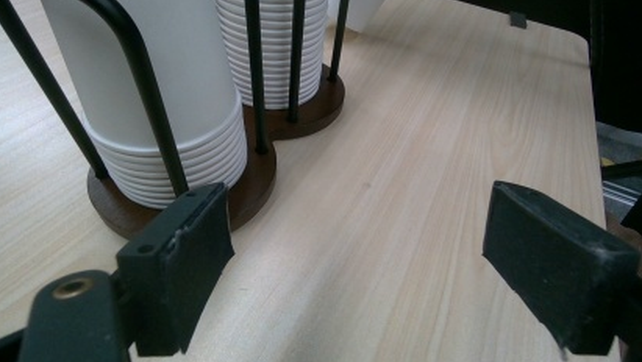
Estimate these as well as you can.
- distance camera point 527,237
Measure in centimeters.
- 7.7 centimetres
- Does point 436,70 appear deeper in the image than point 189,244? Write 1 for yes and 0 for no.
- 1
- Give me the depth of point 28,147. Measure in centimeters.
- 21.7 centimetres
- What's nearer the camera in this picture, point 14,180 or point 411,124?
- Point 14,180
